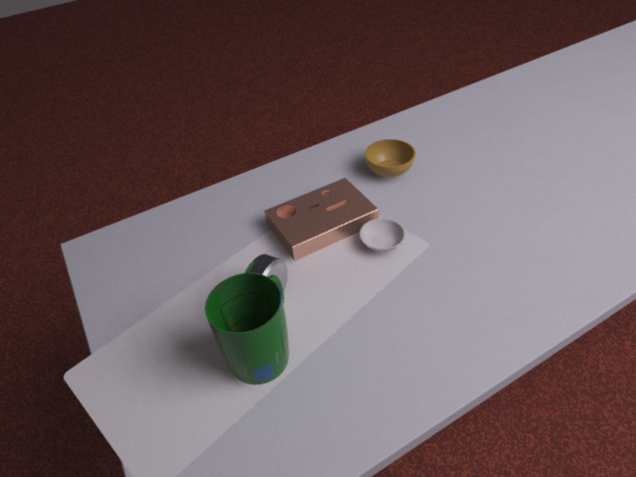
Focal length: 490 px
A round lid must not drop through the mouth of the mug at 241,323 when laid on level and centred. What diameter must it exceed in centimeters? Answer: 9.2
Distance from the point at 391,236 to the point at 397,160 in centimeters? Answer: 22.1
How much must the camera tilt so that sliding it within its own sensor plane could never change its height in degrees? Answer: 47
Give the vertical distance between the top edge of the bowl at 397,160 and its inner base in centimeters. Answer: 3.7
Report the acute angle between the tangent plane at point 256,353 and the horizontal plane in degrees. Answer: 88
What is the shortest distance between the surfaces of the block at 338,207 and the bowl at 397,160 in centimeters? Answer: 5.9
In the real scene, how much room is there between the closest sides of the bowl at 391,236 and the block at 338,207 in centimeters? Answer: 0.7
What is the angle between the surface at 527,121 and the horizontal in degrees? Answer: 0
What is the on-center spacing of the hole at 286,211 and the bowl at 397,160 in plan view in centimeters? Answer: 24.8
